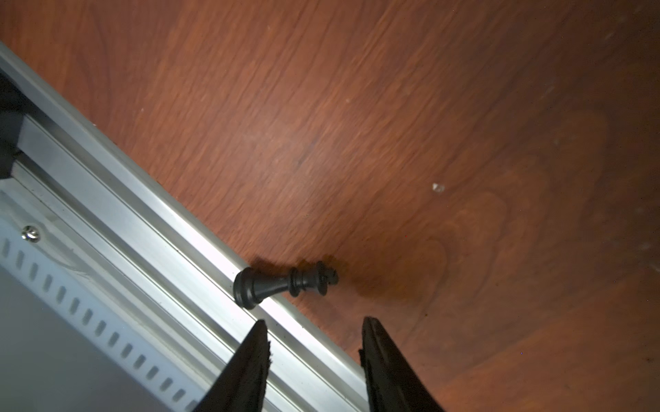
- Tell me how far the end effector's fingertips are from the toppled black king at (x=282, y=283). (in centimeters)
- 2.8 centimeters
